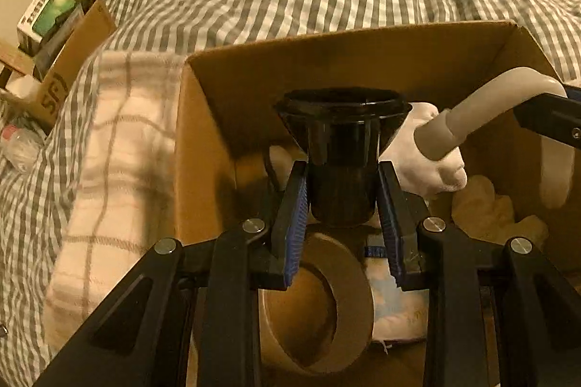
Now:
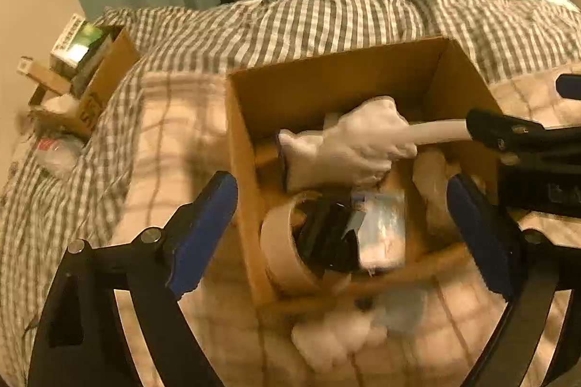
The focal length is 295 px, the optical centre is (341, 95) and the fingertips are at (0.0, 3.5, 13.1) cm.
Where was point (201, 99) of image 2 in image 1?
[167, 88]
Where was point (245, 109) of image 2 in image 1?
[218, 107]
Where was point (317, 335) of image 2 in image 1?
out of view
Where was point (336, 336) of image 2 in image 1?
out of view
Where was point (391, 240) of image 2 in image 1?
[417, 307]
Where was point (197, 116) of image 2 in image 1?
[160, 112]
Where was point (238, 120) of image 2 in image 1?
[205, 122]
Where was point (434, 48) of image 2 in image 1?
[493, 36]
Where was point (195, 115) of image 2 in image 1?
[158, 110]
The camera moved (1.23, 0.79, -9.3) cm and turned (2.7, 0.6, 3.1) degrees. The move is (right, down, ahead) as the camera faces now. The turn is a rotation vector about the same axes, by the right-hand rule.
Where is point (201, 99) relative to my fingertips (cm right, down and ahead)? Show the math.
Same point in image 1: (167, 88)
Lens distortion: too large to triangulate
Depth by eye ≈ 30.0 cm
Right of the camera ≈ -15.6 cm
Down from the camera ≈ 0.4 cm
From the fingertips = (right, down, depth) - fingertips = (-15.6, 0.4, 30.0) - (0.0, 3.5, 13.1) = (-15.6, -3.1, 16.9) cm
Is that point where the fingertips would close? no
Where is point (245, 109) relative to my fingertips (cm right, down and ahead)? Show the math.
Same point in image 1: (218, 107)
Lens distortion: small
Corrected for the turn = (218, 107) rotated by (-2.7, -0.6, -3.1) degrees = (215, 128)
Disparity in x = 215 - 245 = -30 px
Pixels from centre = 215 - 341 = -126 px
Depth = (focal length * move right - pixels from centre * move ahead) / disparity = (295 * 1.23 - (-126) * (-9.3)) / (-30) = (362.85 - 1171.8) / (-30) = -808.95 / (-30) = 27.0 cm
Right of the camera ≈ -9.2 cm
Down from the camera ≈ 1.4 cm
From the fingertips = (right, down, depth) - fingertips = (-9.2, 1.4, 27.0) - (0.0, 3.5, 13.1) = (-9.2, -2.1, 13.9) cm
Is that point where the fingertips would close? no
